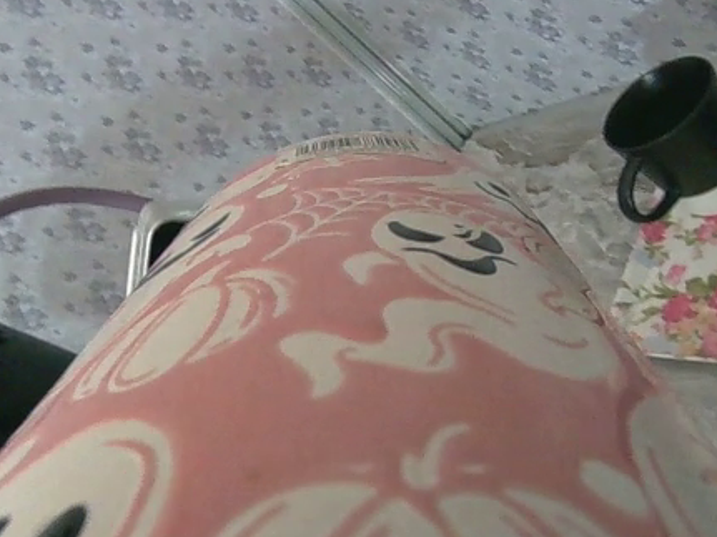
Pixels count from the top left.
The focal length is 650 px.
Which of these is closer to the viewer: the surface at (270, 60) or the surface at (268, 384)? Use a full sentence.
Looking at the surface at (270, 60) and the surface at (268, 384), what sits nearer the lens is the surface at (268, 384).
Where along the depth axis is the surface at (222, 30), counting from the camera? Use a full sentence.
The distance from the camera to the surface at (222, 30) comes out to 0.818 m.
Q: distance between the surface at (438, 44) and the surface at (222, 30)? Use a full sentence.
Going straight from the surface at (438, 44) to the surface at (222, 30) covers 0.279 m.
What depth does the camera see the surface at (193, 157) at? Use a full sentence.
The distance from the camera to the surface at (193, 157) is 0.798 m.
